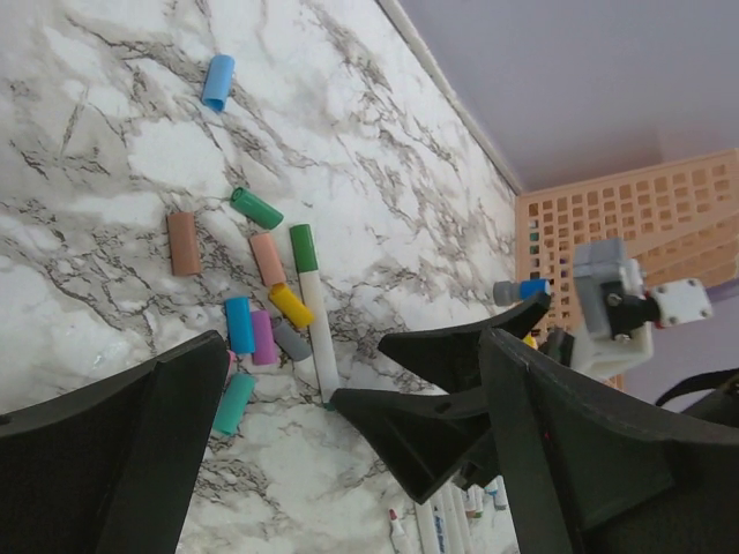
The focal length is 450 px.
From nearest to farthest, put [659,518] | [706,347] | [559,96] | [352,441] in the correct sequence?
[659,518] < [352,441] < [559,96] < [706,347]

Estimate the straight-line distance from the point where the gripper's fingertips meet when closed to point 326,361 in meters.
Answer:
0.148

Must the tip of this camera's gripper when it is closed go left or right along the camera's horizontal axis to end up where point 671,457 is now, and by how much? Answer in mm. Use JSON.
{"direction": "right", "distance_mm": 44}

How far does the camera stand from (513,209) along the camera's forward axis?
2.244 feet

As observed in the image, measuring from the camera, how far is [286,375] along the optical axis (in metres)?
0.273

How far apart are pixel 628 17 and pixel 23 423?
1.857ft

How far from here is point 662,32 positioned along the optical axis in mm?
458

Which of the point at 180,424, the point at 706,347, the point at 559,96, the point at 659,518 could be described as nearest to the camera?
the point at 659,518

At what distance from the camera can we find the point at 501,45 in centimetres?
49.7

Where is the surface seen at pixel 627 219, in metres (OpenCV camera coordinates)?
(0.337, -0.084, 0.597)

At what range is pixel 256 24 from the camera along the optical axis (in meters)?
0.284

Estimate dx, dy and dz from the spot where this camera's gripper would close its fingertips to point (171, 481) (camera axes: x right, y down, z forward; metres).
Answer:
(-0.041, 0.029, -0.042)

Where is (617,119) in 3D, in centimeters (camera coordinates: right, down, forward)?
(31.9, -21.4, 58.7)

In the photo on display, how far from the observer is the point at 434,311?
1.443 feet

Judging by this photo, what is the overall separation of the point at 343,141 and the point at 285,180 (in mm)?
78

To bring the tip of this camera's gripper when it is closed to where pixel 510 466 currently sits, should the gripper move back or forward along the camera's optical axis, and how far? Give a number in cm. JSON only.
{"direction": "back", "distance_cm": 3.1}

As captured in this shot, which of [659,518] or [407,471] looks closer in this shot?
[659,518]

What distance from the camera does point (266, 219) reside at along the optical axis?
0.264 metres

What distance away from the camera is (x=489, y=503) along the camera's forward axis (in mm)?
495

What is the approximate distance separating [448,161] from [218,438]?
0.386m

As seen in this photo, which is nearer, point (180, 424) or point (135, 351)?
point (180, 424)

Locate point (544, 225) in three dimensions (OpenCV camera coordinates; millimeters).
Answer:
(250, -84, 661)

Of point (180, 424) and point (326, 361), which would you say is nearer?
point (180, 424)

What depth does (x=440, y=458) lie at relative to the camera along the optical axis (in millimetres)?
249

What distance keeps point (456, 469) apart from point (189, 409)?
16.8cm

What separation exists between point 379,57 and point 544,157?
370 mm

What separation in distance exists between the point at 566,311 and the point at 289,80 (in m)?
0.468
